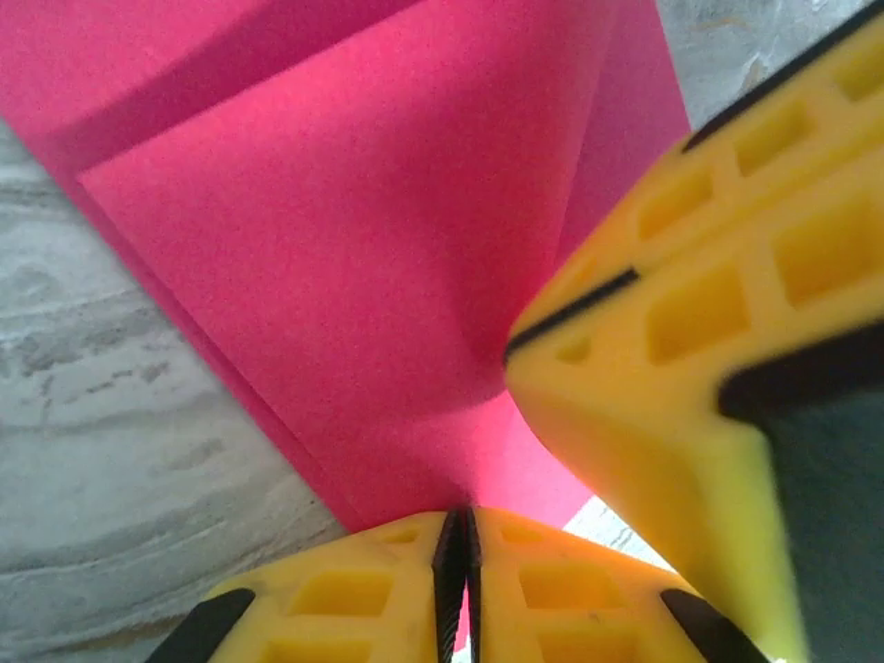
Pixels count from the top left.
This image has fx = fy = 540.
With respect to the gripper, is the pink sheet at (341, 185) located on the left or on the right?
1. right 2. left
2
